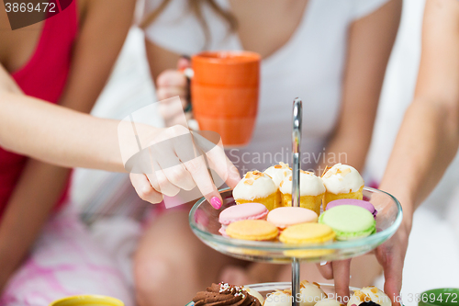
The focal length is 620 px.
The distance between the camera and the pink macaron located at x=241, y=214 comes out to 55.1 centimeters.
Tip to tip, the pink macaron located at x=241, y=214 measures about 4.4 centimeters.
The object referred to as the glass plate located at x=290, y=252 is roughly 15.9 centimeters long.
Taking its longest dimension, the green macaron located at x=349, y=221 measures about 4.9 centimeters.
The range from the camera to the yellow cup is 60.2 centimeters.
